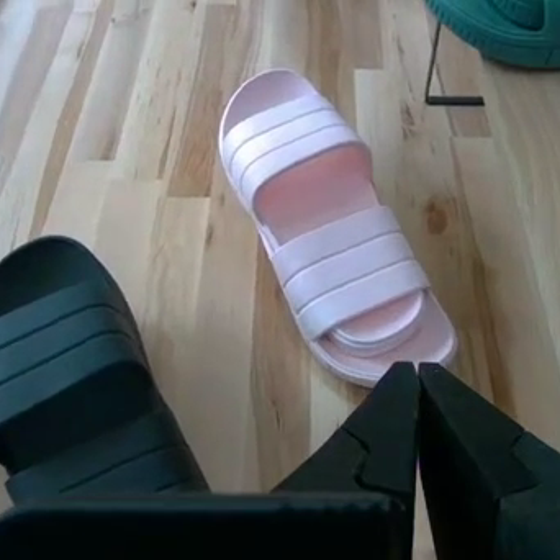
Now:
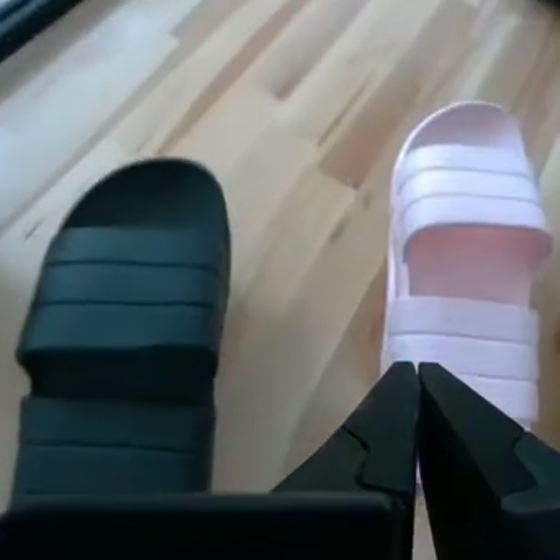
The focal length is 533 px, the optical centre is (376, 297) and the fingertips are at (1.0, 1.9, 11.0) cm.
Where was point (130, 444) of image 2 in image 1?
[110, 468]
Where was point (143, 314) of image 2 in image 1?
[61, 361]
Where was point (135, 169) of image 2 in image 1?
[4, 264]
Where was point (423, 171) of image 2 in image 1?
[241, 145]
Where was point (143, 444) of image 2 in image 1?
[120, 462]
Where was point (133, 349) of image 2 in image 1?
[66, 390]
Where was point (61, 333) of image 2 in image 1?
[1, 410]
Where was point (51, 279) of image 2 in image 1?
out of view
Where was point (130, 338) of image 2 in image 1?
[58, 384]
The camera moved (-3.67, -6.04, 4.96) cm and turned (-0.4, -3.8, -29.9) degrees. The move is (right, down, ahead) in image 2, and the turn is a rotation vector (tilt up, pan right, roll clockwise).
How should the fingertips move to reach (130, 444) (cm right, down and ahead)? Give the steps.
In image 1: (110, 468)
Lens distortion: small
Without the rotation = (110, 468) rotated by (0.4, 3.8, 29.9) degrees = (105, 317)
Disparity in y = 317 - 444 = -127 px
Pixels from centre = 317 - 297 = 20 px
Depth = (focal length * move down - pixels from centre * move ahead) / disparity = (533 * (-6.04) - 20 * 4.96) / (-127) = (-3219.32 - 99.2) / (-127) = -3318.52 / (-127) = 26.1 cm
Right of the camera ≈ -12.2 cm
Down from the camera ≈ 7.3 cm
From the fingertips = (right, down, depth) - fingertips = (-12.2, 7.3, 26.1) - (1.0, 1.9, 11.0) = (-13.2, 5.4, 15.1) cm
Would closing now pinch that exact spot? no
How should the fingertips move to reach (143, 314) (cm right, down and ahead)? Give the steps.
In image 1: (61, 361)
Lens distortion: small
Without the rotation = (61, 361) rotated by (0.4, 3.8, 29.9) degrees = (116, 204)
Disparity in y = 204 - 314 = -110 px
Pixels from centre = 204 - 297 = -93 px
Depth = (focal length * move down - pixels from centre * move ahead) / disparity = (533 * (-6.04) - (-93) * 4.96) / (-110) = (-3219.32 - (-461.28)) / (-110) = -2758.04 / (-110) = 25.1 cm
Right of the camera = (x - centre x) * depth / focal length = (143 - 376) * 25.1 / 533 = -11.0 cm
Down from the camera = (y - centre y) * depth / focal length = (314 - 297) * 25.1 / 533 = 0.8 cm
From the fingertips = (right, down, depth) - fingertips = (-11.0, 0.8, 25.1) - (1.0, 1.9, 11.0) = (-12.0, -1.1, 14.1) cm
Would closing now pinch that exact spot? no
